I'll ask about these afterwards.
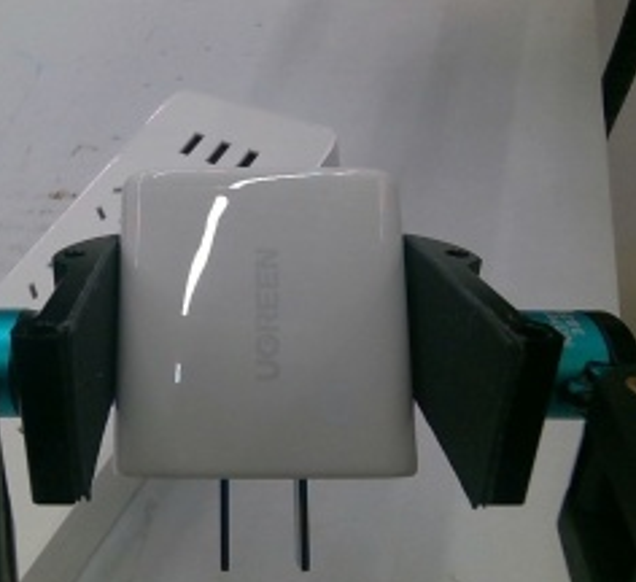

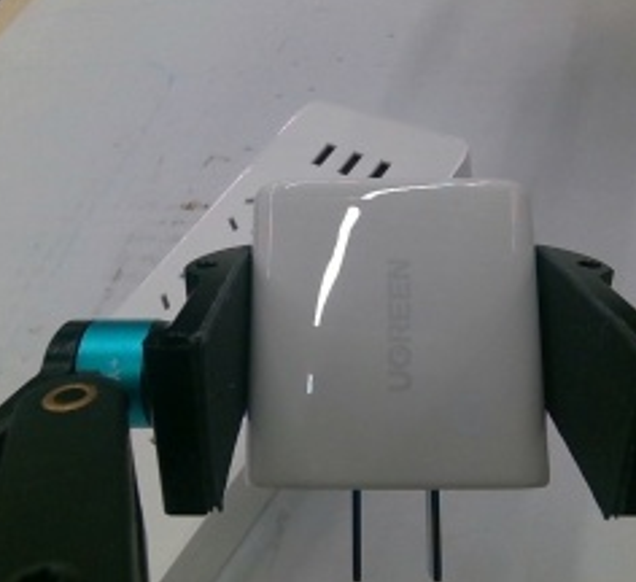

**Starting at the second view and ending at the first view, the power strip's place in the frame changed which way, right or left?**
left

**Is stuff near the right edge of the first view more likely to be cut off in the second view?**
yes

